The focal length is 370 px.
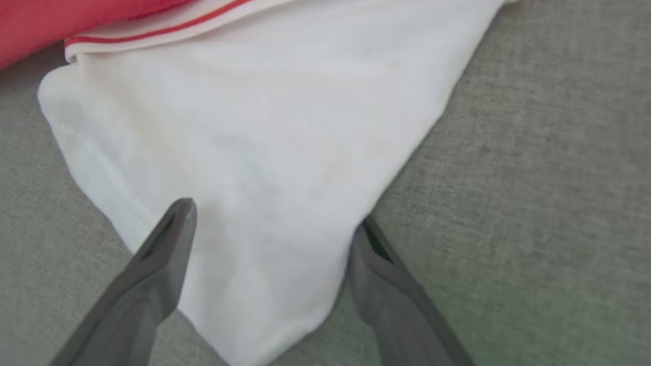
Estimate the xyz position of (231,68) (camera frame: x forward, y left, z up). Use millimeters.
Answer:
(110, 29, 36)

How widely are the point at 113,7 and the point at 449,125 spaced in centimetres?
11.6

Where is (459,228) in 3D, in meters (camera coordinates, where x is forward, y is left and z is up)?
(0.094, -0.031, -0.011)

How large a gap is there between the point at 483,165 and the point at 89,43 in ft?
0.439

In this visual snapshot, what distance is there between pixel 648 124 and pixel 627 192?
0.64 inches

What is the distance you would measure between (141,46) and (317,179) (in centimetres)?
8.2

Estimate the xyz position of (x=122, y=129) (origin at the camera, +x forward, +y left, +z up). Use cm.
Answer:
(10.8, 6.4, 1.7)

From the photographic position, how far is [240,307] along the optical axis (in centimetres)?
9.8

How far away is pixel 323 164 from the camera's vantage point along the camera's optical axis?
9.5 centimetres

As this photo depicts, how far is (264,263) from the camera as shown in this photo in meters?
0.096

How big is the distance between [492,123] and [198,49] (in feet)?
0.296

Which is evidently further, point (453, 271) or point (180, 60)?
point (180, 60)

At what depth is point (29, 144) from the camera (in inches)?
6.01

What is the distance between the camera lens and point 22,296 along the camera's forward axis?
0.453 ft

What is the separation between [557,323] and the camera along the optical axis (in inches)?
3.38

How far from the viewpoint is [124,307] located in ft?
0.225

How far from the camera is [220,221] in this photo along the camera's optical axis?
0.102 m

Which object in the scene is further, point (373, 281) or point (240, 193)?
point (240, 193)

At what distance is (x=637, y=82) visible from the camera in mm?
91
